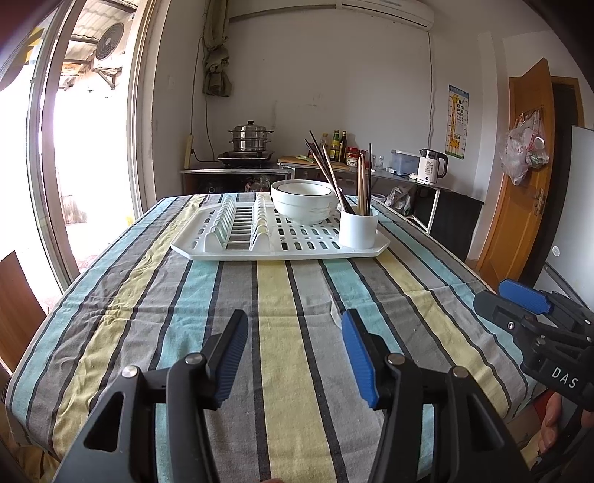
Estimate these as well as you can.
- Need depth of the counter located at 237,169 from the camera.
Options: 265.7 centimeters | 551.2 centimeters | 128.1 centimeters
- 128.1 centimeters
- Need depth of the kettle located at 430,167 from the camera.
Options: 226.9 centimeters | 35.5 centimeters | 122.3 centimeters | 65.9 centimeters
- 122.3 centimeters
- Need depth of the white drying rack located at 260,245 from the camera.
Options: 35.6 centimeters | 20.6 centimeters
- 35.6 centimeters
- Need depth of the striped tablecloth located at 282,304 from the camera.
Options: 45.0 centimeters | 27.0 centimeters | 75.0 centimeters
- 27.0 centimeters
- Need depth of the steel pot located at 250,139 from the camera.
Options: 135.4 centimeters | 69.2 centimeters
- 135.4 centimeters
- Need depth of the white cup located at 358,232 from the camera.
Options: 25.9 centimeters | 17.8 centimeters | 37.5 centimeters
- 37.5 centimeters
